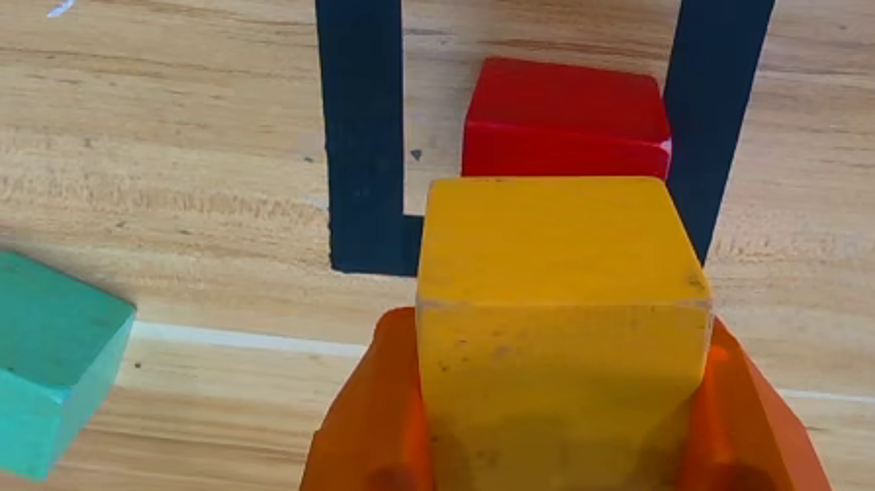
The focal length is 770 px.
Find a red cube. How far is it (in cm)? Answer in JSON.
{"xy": [564, 118], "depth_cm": 15.1}
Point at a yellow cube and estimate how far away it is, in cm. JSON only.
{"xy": [560, 323], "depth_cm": 11.0}
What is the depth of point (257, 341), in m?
0.234
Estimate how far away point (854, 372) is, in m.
0.225
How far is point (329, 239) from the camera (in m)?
0.211
